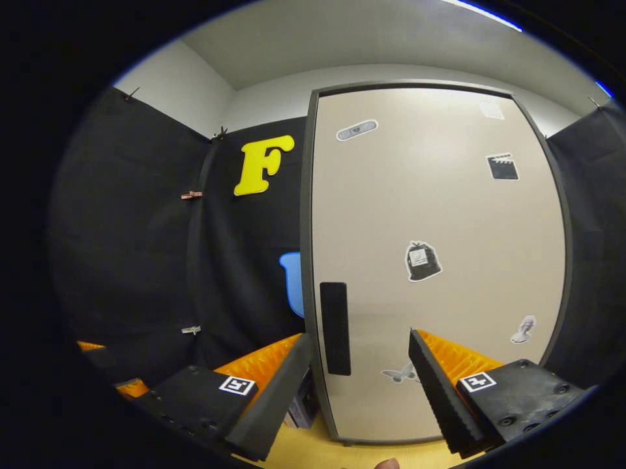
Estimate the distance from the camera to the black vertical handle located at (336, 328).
Depth: 250 mm.
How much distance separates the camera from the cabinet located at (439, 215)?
It's about 216 mm away.
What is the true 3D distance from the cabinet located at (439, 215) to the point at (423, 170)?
My estimate is 70 mm.
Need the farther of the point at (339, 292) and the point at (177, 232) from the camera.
The point at (177, 232), by depth.
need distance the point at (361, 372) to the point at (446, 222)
The distance is about 262 mm.
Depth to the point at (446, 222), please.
Approximately 212 mm.
